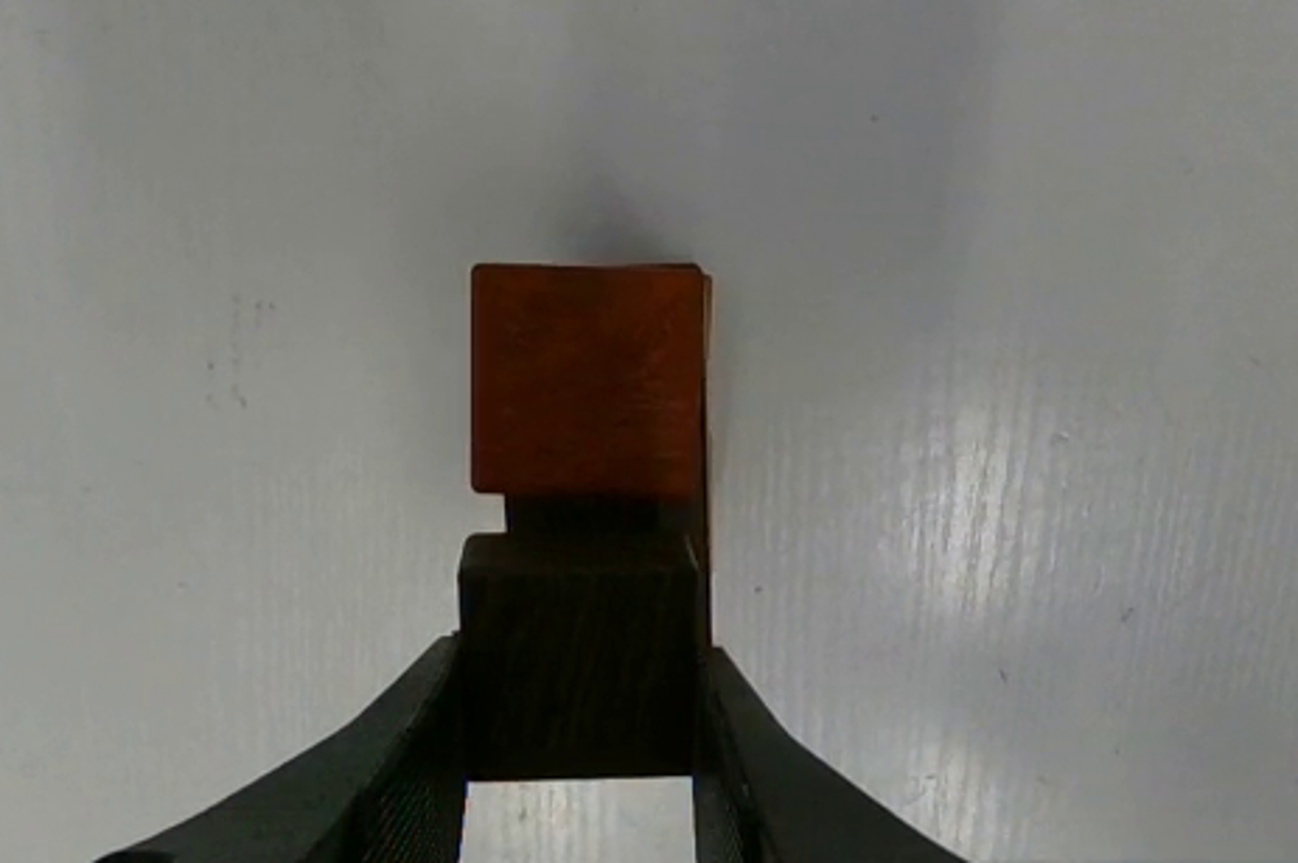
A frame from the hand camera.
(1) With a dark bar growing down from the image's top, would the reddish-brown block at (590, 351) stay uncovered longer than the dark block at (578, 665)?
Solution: no
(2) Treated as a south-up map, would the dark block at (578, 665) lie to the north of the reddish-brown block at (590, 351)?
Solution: yes
